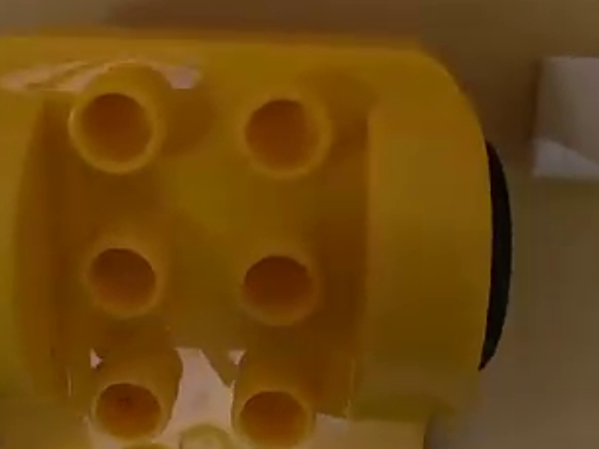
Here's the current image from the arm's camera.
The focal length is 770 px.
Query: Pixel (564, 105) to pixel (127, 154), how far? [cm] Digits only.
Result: 5
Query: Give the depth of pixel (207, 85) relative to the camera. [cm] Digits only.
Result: 7
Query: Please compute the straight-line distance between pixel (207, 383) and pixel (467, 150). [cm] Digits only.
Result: 4
